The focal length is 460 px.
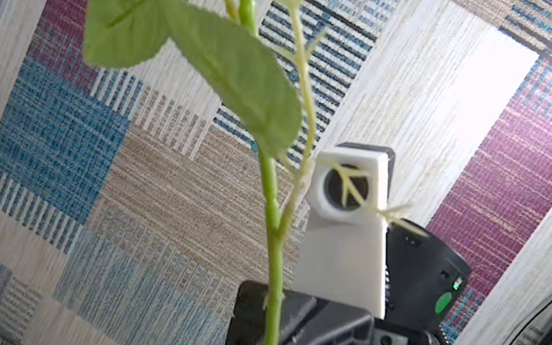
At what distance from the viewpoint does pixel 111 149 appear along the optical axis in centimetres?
75.6

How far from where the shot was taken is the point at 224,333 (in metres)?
0.743

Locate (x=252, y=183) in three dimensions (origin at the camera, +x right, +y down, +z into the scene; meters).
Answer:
(-0.043, 0.020, 0.736)

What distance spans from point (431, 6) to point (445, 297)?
1.635 ft

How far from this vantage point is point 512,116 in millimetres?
707

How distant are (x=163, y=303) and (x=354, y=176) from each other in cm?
60.9

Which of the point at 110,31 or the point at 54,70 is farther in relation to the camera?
the point at 54,70

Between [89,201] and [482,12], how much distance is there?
2.136 ft

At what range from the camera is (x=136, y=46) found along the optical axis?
6.06 inches

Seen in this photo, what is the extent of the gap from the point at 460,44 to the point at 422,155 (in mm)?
148

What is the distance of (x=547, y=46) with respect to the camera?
70.2 cm

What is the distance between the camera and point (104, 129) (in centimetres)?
75.7

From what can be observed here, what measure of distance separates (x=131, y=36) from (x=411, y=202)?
0.619 meters

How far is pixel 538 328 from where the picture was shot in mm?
715

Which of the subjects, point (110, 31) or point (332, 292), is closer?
point (110, 31)

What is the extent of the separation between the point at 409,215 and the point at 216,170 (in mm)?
305

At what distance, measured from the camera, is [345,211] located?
0.774ft

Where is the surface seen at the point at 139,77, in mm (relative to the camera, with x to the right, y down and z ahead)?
(-224, -139, 749)

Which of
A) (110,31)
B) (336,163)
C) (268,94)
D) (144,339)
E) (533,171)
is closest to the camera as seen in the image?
(268,94)

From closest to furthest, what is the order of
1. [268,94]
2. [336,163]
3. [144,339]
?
[268,94] < [336,163] < [144,339]

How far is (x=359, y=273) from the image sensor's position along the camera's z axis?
0.784 ft

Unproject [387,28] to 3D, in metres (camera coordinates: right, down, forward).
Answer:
(0.153, -0.185, 0.714)

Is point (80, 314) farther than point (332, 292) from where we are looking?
Yes
